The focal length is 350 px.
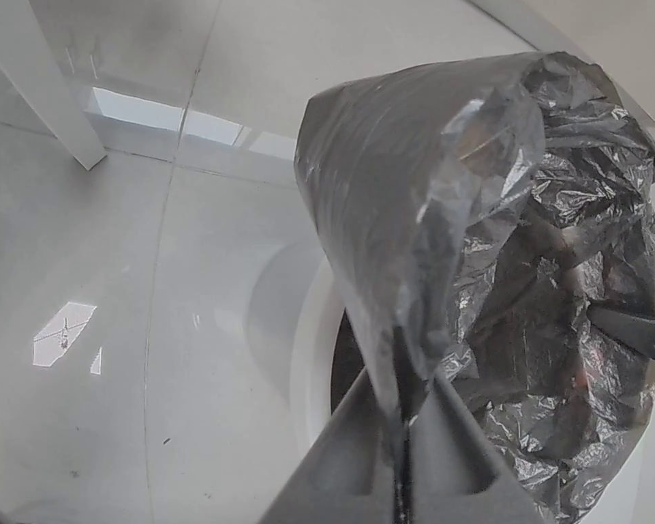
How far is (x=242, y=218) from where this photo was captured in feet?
1.236

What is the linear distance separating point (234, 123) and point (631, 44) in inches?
31.36

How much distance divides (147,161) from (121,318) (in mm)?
154

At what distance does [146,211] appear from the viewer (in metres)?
0.338

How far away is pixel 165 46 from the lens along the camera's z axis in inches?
13.28

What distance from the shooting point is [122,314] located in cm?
32.8

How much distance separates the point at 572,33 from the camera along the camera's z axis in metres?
0.493

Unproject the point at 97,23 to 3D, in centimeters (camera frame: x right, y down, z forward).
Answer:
(-26.9, -24.0, 30.4)

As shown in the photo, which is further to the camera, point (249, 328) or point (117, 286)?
point (249, 328)

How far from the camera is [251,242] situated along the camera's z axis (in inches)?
15.02

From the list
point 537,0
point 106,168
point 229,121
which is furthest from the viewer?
point 537,0

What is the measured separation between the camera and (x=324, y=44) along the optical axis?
415mm

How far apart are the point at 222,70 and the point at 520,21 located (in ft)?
2.025

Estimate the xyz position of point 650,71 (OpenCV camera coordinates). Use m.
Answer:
(0.760, -0.413, 0.527)

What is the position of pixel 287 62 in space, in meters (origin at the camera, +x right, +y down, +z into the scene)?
(-0.057, -0.244, 0.396)

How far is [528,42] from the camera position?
624mm

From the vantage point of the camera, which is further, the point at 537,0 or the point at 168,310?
the point at 537,0

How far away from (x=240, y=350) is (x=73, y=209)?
8.37 inches

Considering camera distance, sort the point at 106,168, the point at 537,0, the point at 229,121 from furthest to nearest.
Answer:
the point at 537,0 > the point at 229,121 > the point at 106,168

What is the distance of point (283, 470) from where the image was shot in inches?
15.25

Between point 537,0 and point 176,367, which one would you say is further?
point 537,0

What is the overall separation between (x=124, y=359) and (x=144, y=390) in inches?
1.38

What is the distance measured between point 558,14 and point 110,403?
2.880ft
